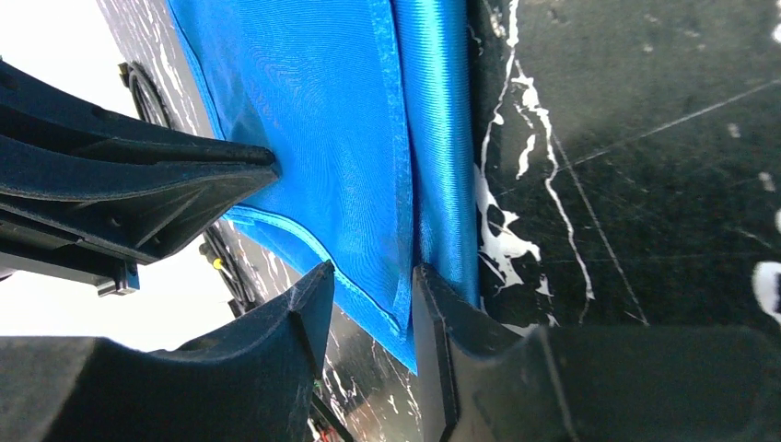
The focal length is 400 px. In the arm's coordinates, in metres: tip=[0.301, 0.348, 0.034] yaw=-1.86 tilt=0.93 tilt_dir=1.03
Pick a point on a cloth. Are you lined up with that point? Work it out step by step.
Cloth: pixel (302, 73)
Going straight down, the gripper lands at: (395, 258)
Offset right in the image ~ -0.062 m
Offset up in the image ~ 0.055 m
Image right, in the arm's axes = (cos(yaw), sin(yaw)) = (cos(-1.86), sin(-1.86)) = (-0.285, -0.958)
Image up, in the arm's axes = (-sin(yaw), cos(yaw)) = (0.958, -0.285)
Move = offset right * image right + offset up * image up = -0.062 * (-0.285, -0.958) + 0.055 * (0.958, -0.285) = (0.070, 0.044) m
Target = tip + move = (0.301, 0.348) + (0.070, 0.044) = (0.371, 0.392) m
Length of the move = sqrt(0.070**2 + 0.044**2) = 0.083 m
Lined up (within 0.02 m)? 0.083 >= 0.02, so no
